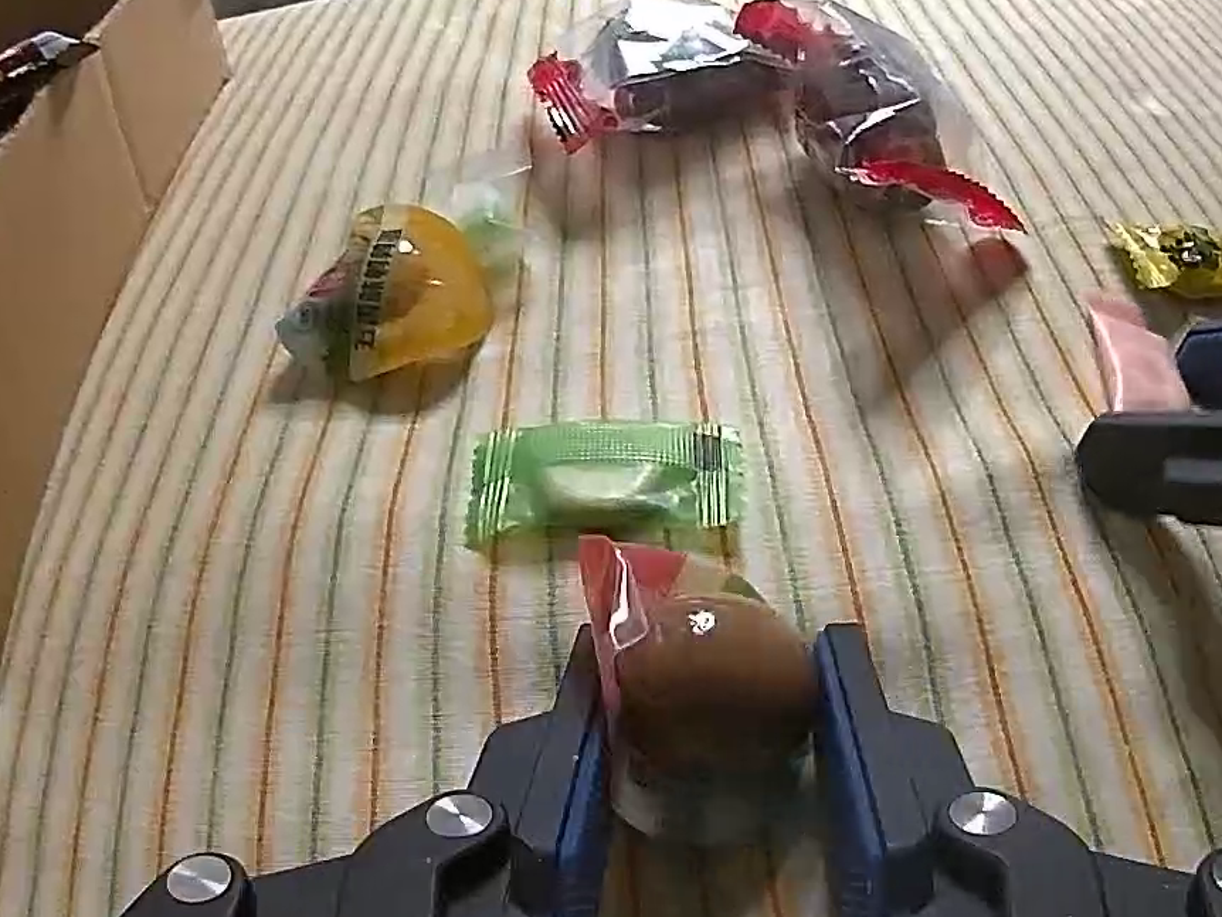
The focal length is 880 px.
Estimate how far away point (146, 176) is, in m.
0.199
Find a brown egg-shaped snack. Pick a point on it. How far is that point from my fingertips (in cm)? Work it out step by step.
Where the fingertips would meet: pixel (717, 655), depth ~ 13.1 cm
Brown egg-shaped snack: pixel (718, 690), depth ~ 10.0 cm
Ahead = object depth - fingertip depth = 10.0 - 13.1 = -3.1 cm
Right of the fingertips ~ 0.0 cm
Down from the fingertips ~ -0.4 cm
Distance = sqrt(ahead**2 + right**2 + down**2) = sqrt((-3.1)**2 + 0.0**2 + (-0.4)**2) = 3.1 cm
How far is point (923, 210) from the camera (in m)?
0.200
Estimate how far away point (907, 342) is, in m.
0.173
